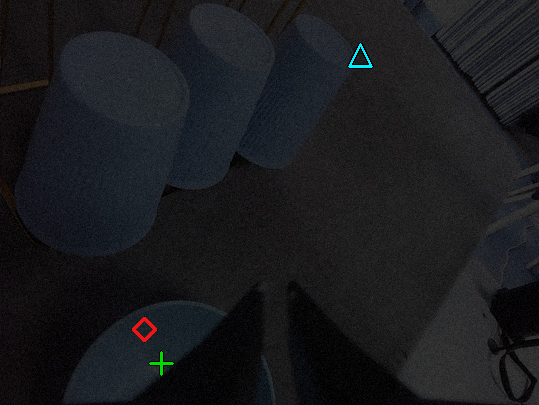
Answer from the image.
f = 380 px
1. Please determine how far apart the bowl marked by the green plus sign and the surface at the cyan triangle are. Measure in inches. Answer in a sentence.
distance from the bowl marked by the green plus sign to the surface at the cyan triangle is roughly 22.3 inches
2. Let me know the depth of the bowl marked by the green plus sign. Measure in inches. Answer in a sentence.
From the look of it, the bowl marked by the green plus sign is 10.0 inches from the camera.
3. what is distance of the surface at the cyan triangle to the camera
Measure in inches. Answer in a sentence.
The distance between the camera and the surface at the cyan triangle comes out to 25.2 inches.
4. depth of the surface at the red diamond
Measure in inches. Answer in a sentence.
Seen from the camera, the surface at the red diamond lies at a depth of 9.3 inches.
